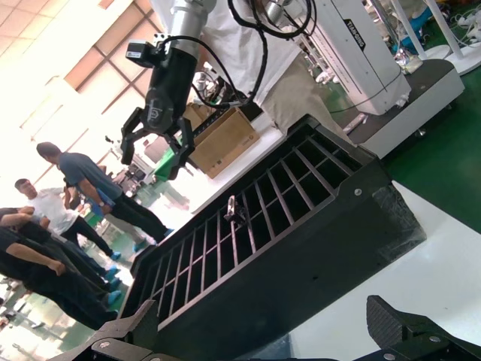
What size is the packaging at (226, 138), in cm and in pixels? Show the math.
Actual size ≈ 31.1 cm
Edges: (196, 165), (247, 120)
Apparent size = √((247 − 196)² + (165 − 120)²) = 68 px
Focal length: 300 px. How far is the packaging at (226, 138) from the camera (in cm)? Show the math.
Depth = focal length × actual size / apparent size = 300 × 31.1 / 68 = 137.2 cm
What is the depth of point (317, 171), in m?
0.512
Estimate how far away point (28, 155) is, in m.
6.070
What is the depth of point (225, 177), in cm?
129.3
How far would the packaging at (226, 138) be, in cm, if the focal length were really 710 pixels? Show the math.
Depth = focal length × actual size / apparent size = 710 × 31.1 / 68 = 324.7 cm
